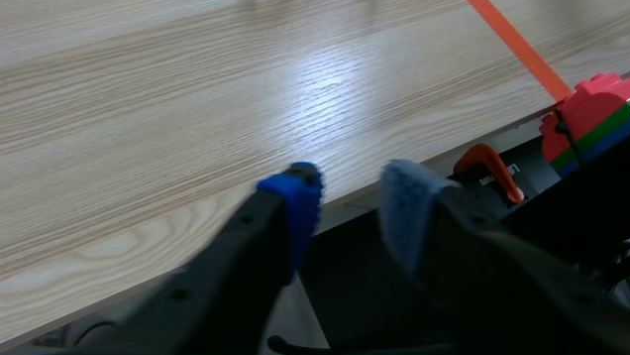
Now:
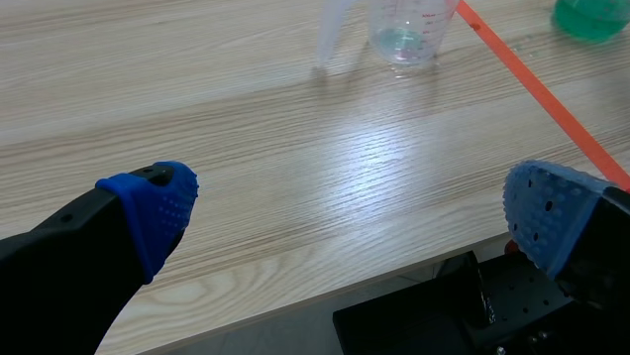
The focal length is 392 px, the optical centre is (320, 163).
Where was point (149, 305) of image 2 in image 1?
[76, 263]
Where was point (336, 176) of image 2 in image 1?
[272, 106]
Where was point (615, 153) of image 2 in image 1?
[553, 62]
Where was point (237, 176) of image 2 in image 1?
[162, 115]
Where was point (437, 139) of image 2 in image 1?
[377, 59]
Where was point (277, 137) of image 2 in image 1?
[205, 69]
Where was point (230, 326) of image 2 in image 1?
[169, 273]
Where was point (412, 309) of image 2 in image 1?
[366, 236]
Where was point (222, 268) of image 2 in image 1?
[155, 214]
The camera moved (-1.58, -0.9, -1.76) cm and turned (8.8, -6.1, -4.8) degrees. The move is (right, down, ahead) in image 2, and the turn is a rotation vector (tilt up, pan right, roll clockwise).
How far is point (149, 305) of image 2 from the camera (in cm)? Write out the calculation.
Match in image 1: (76, 263)
Lens distortion: small
Corrected for the turn = (76, 263) rotated by (-8.8, 6.1, 4.8) degrees = (111, 303)
Parallax in x = 111 - 149 = -38 px
Pixels from centre = 111 - 320 = -209 px
Depth = (focal length · move right - pixels from centre · move ahead) / parallax = (392 · (-1.58) - (-209) · (-1.76)) / (-38) = (-619.36 - 367.84) / (-38) = -987.2 / (-38) = 26.0 cm
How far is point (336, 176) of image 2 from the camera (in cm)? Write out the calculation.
Match in image 1: (272, 106)
Lens distortion: small
Corrected for the turn = (272, 106) rotated by (-8.8, 6.1, 4.8) degrees = (317, 165)
Parallax in x = 317 - 336 = -19 px
Pixels from centre = 317 - 320 = -3 px
Depth = (focal length · move right - pixels from centre · move ahead) / parallax = (392 · (-1.58) - (-3) · (-1.76)) / (-19) = (-619.36 - 5.28) / (-19) = -624.64 / (-19) = 32.9 cm
